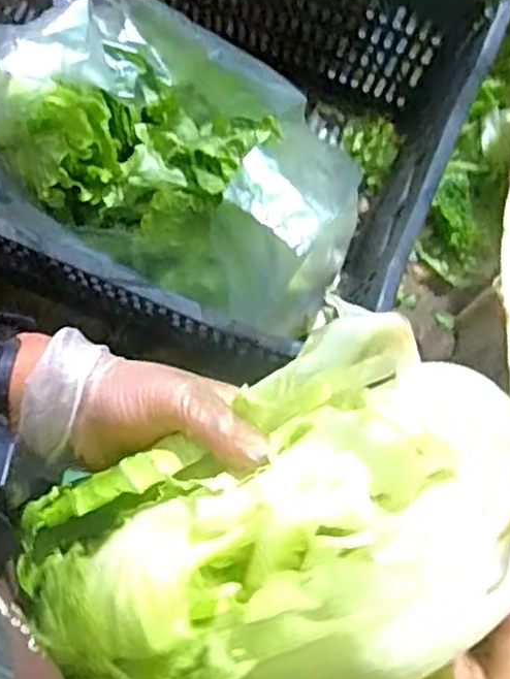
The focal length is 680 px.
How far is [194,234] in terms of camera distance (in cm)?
67.6

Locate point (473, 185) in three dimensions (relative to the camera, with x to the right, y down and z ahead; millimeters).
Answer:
(276, -197, 950)

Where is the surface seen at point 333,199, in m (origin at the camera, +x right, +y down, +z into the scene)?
(0.047, -0.089, 0.461)

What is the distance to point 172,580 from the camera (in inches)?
9.62

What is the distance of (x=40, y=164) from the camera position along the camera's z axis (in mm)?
623

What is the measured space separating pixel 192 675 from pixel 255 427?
0.097 m

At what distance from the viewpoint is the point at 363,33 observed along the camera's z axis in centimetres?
77.6

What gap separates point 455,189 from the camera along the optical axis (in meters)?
0.938

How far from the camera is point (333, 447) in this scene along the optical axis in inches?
10.15

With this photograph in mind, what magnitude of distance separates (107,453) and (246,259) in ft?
1.157

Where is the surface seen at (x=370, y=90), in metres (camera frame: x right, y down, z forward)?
(0.127, -0.288, 0.844)

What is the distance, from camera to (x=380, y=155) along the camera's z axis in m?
0.862

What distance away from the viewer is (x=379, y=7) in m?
0.738

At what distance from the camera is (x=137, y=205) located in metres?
0.670
